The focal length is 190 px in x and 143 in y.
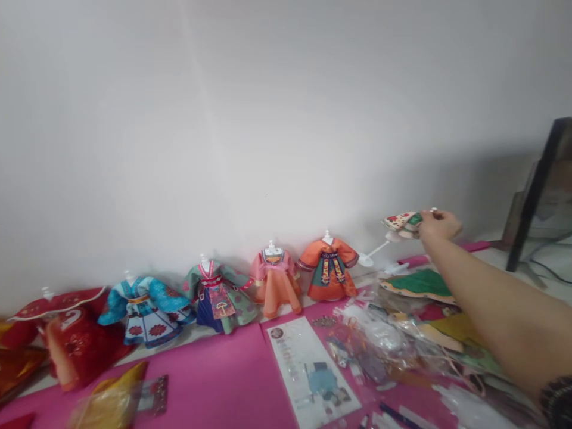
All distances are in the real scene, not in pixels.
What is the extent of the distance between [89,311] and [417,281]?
0.776 metres

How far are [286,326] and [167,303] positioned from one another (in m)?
0.285

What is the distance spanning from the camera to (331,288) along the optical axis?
0.510m

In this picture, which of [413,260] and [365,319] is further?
[413,260]

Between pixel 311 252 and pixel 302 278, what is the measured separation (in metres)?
0.144

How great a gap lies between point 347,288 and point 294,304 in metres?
0.160

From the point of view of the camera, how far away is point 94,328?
1.165 feet

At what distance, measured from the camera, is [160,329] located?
38.6cm

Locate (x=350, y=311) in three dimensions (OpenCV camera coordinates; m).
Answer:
(0.155, 0.312, 0.455)

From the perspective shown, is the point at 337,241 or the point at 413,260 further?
the point at 413,260

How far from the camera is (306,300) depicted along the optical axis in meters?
0.546

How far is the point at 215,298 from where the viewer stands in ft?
1.339

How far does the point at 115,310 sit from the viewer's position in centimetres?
35.6

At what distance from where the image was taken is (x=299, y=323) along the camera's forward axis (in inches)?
17.76

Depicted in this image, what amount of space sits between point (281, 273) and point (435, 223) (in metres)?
0.362

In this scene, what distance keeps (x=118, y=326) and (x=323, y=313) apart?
48.9cm

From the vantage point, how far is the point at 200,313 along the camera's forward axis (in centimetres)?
43.4

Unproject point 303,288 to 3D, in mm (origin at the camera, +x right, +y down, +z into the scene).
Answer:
(50, 298, 559)

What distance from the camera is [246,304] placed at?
444mm

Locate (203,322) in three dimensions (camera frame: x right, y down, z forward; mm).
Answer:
(-206, 355, 441)
